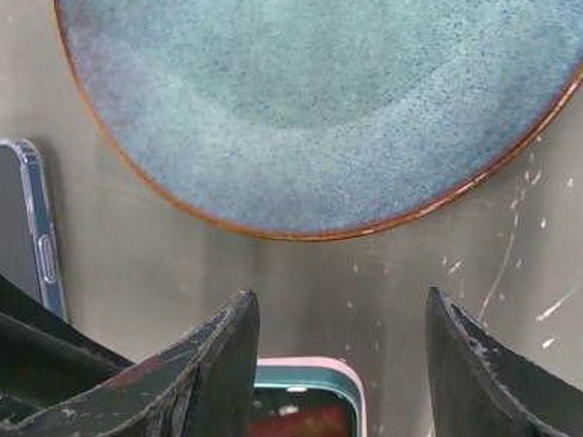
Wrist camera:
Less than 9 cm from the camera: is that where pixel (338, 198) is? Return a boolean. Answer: false
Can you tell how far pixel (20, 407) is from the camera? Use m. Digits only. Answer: 0.159
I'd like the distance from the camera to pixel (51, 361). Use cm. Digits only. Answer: 18.0
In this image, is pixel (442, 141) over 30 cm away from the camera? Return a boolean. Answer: false
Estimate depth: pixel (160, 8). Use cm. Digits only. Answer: 23.5
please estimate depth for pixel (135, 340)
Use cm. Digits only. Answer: 26.7
